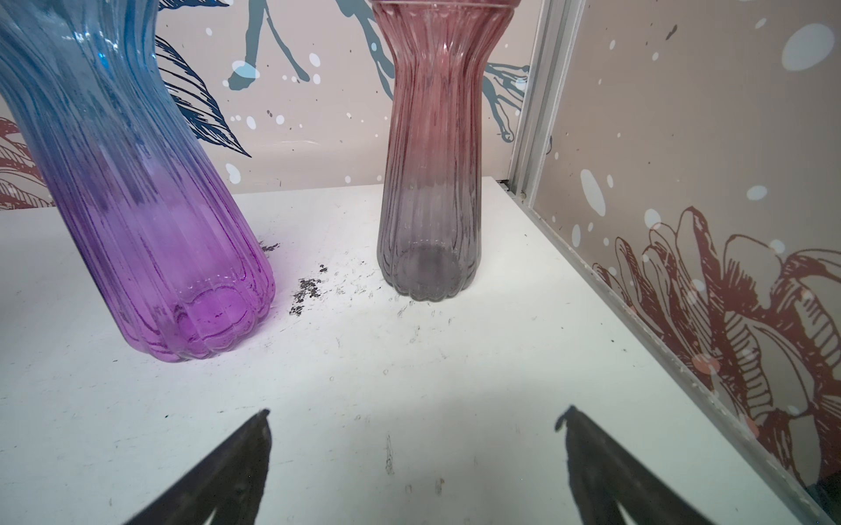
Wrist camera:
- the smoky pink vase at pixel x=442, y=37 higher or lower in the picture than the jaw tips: Higher.
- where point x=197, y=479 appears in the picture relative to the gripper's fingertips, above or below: Below.
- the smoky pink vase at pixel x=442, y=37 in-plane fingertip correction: Right: 1.6 centimeters, up: 11.8 centimeters.
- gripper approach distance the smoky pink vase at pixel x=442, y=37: 15.0 centimeters.
